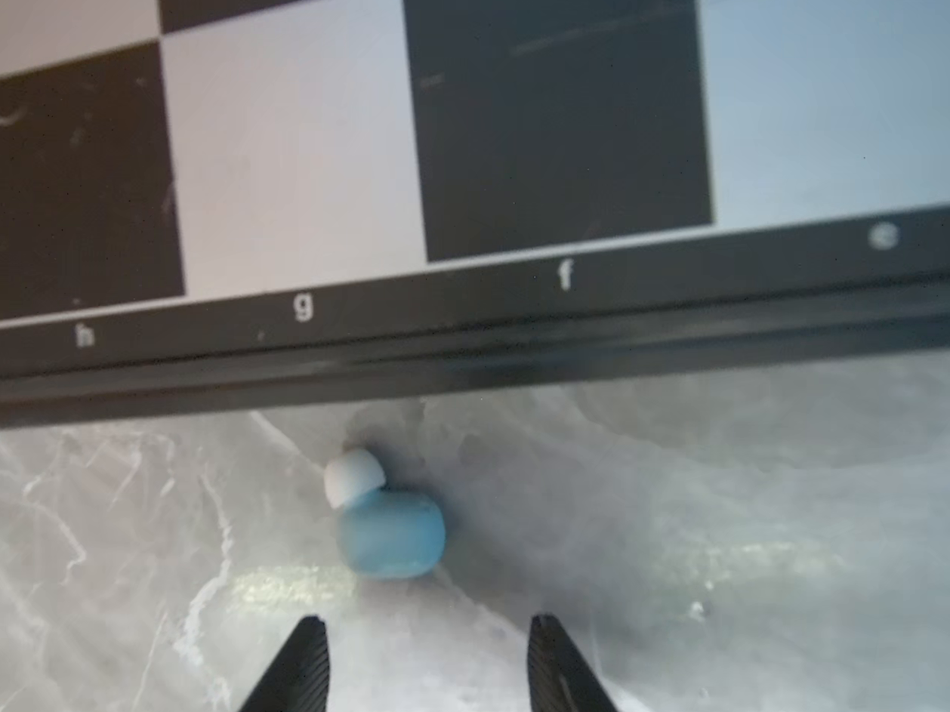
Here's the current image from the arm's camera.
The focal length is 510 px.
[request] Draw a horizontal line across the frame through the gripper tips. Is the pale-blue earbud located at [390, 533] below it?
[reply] no
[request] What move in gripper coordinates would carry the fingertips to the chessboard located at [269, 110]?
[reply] 0.02 meters to the left, 0.08 meters up, 0.02 meters forward
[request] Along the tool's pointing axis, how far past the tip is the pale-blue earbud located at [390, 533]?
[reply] 0.01 meters
